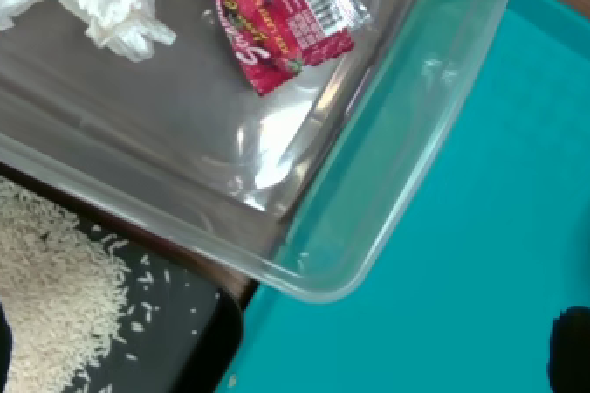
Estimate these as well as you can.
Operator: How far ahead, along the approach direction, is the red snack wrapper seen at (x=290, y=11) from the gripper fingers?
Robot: 20.9 centimeters
